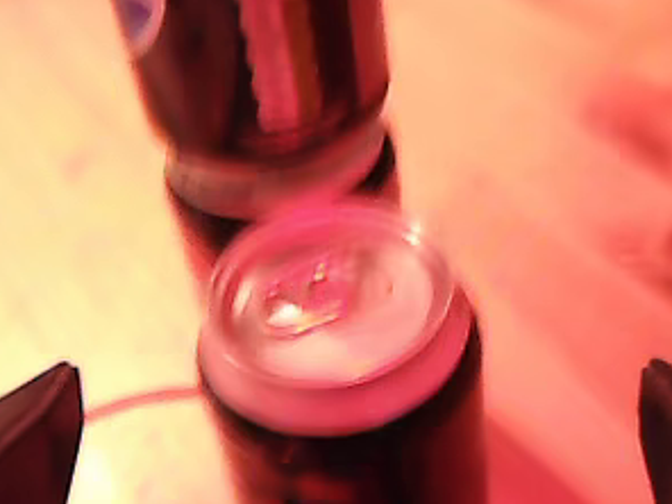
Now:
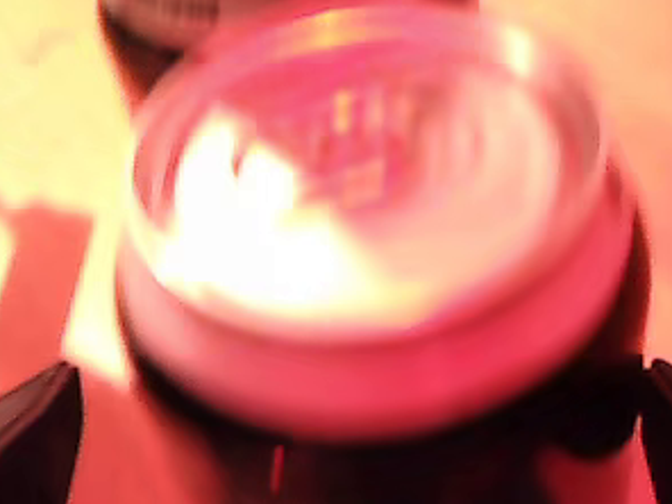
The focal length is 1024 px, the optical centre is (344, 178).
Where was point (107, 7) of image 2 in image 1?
[171, 184]
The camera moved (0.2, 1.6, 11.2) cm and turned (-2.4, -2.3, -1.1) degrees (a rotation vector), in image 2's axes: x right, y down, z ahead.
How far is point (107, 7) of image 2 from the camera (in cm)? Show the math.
Match in image 1: (171, 184)
Lens distortion: small
With the camera's turn undone = (171, 184) rotated by (2.4, 2.3, 1.1) degrees = (213, 138)
Shift in y = 138 − 7 = 131 px
Pixels from centre = 138 − 178 = -40 px
Depth = (focal length × move down − pixels from centre × move ahead) ÷ shift = (1024 × 1.6 − (-40) × 11.2) ÷ 131 = (1638.4 − (-448)) ÷ 131 = 2086.4 ÷ 131 = 15.9 cm
